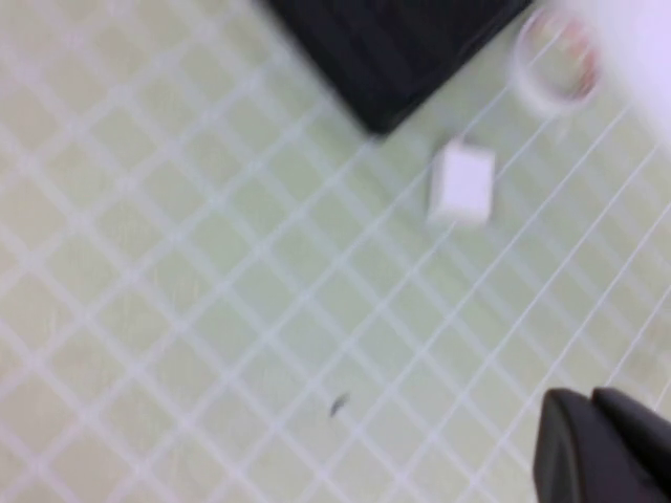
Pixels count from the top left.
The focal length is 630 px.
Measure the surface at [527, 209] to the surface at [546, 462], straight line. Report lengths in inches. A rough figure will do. Around 19 inches, point to point.
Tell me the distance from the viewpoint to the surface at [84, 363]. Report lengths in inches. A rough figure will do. 16 inches or so.
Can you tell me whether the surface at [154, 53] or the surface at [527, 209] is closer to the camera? The surface at [154, 53] is the nearer one.
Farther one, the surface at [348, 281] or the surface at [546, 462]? The more distant is the surface at [348, 281].
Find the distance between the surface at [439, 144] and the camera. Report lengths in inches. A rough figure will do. It's 21 inches away.
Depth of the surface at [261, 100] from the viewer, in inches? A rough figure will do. 19 inches or so.
